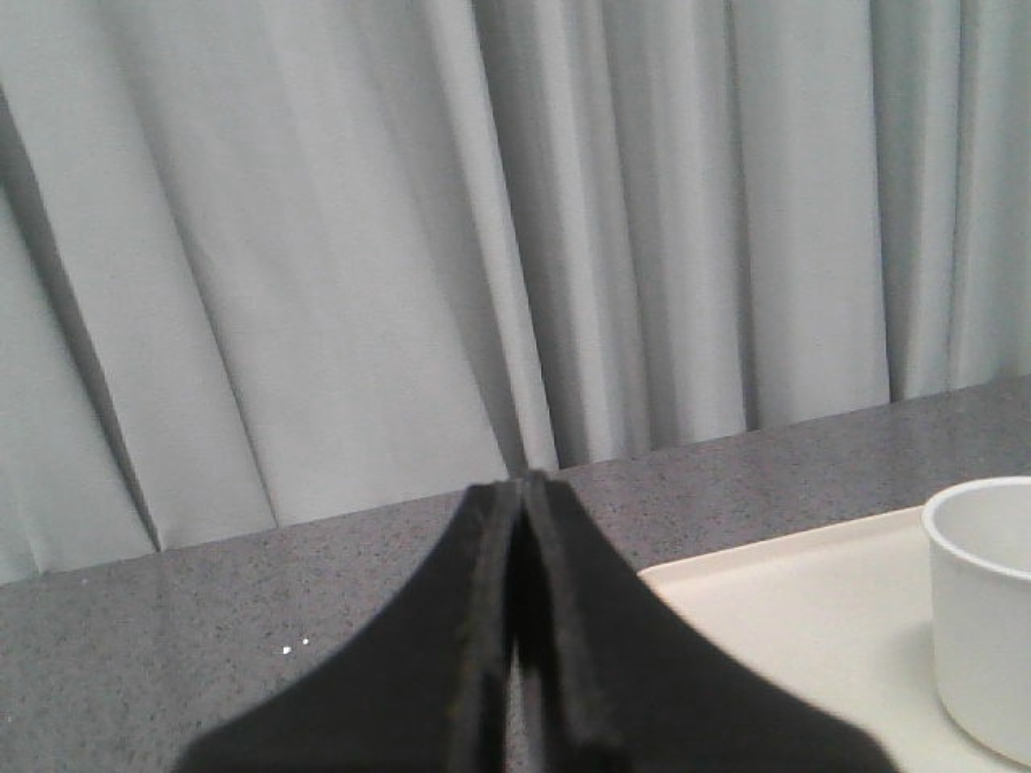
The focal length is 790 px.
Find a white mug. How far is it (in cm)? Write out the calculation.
Position in the image: (978, 519)
Endpoints: (977, 480), (977, 738)
Apparent span = 738 - 480 = 258 px
True span ≈ 10.6 cm
Depth = focal length × true span / apparent span = 790 × 10.6 / 258 = 32.5 cm
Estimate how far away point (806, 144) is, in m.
0.659
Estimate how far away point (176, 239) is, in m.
0.572
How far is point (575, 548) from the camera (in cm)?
9.5
